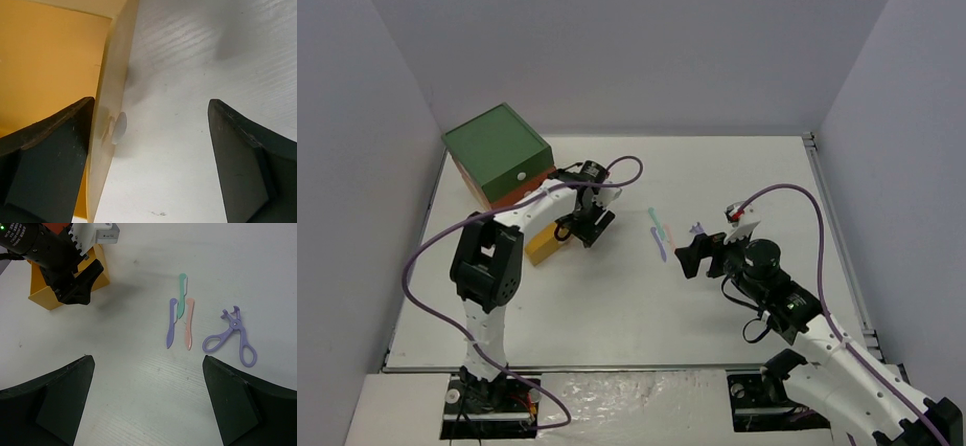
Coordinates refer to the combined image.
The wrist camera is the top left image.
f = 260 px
How far must I translate sideways so my jaws align with the yellow drawer at (32, 57)? (in cm)
Answer:
left 8.7
What's the approach distance from the fingertips to the yellow drawer at (32, 57)? (in cm) Leave out the unit.
Answer:
4.3
